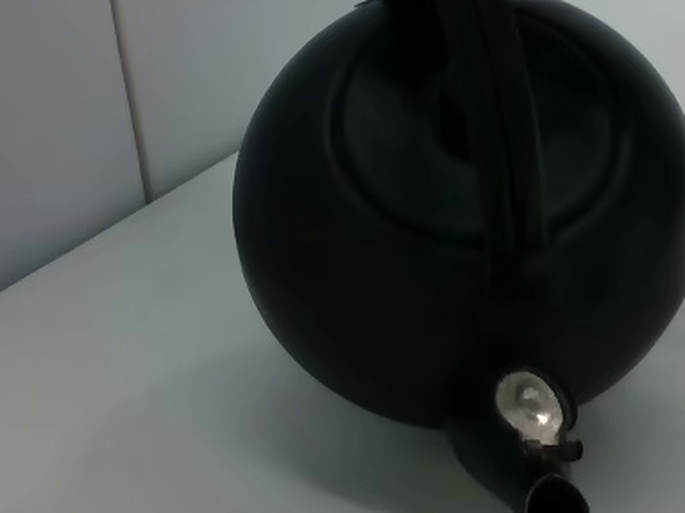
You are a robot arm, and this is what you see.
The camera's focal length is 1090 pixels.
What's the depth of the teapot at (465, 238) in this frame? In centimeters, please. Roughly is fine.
Depth: 24 cm.

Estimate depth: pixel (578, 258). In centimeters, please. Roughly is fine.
Estimated at 24 cm.

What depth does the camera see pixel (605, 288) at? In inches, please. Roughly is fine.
10 in from the camera.

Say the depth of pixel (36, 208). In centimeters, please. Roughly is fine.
It's about 46 cm away.

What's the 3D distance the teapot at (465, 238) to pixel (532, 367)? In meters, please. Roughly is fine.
My estimate is 0.03 m.

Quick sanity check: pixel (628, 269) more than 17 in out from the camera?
No

